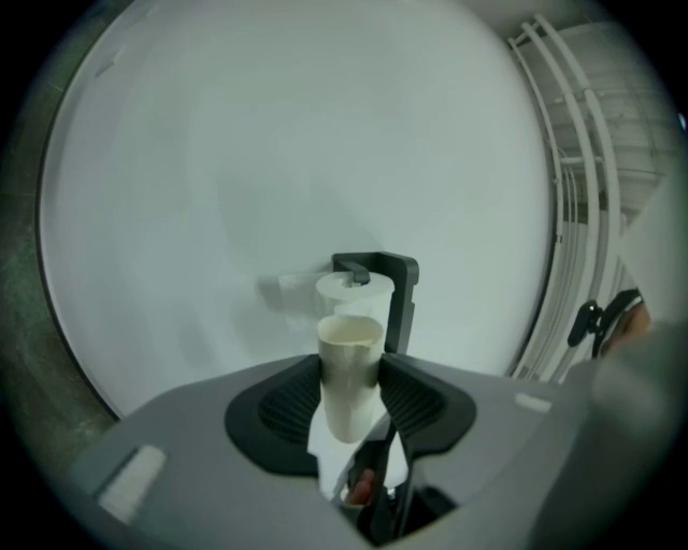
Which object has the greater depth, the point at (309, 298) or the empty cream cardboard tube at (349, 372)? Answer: point at (309, 298)
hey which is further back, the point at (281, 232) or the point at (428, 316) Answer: point at (428, 316)
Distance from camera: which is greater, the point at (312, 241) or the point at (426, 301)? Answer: point at (426, 301)
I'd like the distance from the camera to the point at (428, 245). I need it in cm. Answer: 28.7
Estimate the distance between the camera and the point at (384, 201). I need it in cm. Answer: 25.8
